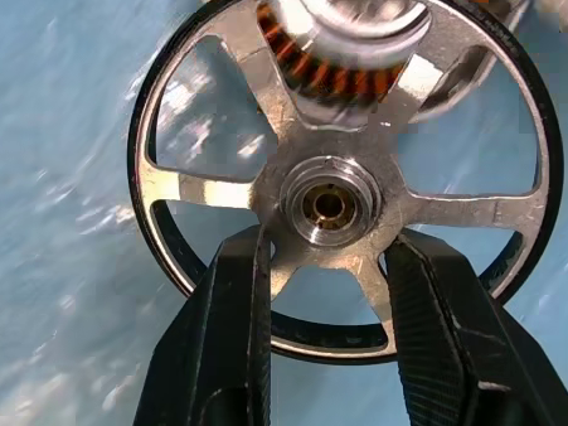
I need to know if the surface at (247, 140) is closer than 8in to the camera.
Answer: yes
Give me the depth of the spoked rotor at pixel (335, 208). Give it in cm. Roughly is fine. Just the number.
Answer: 10
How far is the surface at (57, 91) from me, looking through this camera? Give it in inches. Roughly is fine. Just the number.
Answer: 6
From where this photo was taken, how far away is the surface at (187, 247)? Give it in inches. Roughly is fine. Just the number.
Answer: 4
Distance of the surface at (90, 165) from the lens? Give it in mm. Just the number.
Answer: 151
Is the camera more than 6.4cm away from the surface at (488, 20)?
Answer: yes
